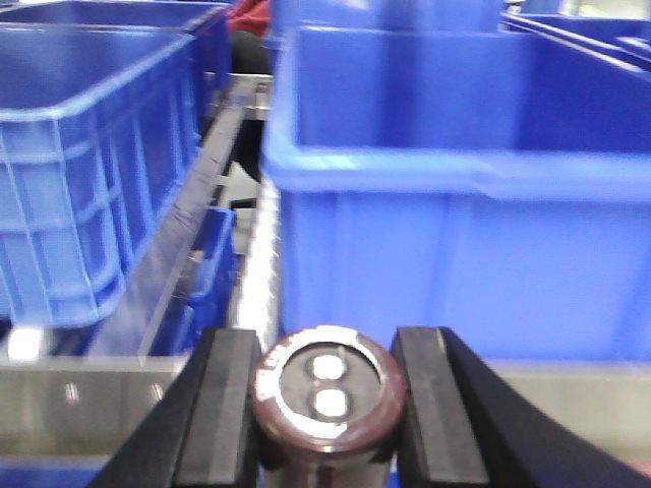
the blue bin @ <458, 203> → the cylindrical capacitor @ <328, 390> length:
20.4 centimetres
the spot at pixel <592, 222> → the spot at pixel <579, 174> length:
4.0 centimetres
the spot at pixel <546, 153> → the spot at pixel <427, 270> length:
38.8 centimetres
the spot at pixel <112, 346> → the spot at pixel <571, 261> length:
31.0 centimetres
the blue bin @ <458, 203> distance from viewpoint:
27.5 centimetres
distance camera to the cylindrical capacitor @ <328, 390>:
8.8 centimetres
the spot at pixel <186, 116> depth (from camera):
62.1 centimetres
